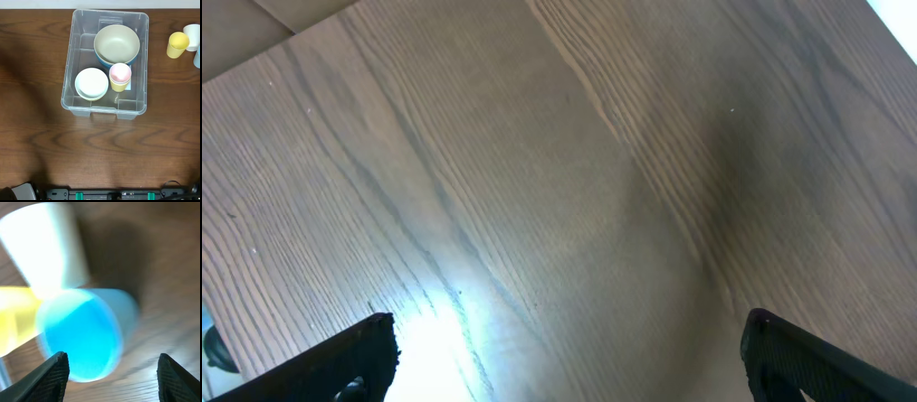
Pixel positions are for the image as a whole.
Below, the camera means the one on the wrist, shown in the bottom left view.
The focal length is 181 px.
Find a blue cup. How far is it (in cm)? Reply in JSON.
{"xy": [82, 338], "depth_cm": 18.6}
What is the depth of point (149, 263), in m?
0.189
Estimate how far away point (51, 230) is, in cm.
18.2
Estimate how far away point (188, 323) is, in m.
0.184
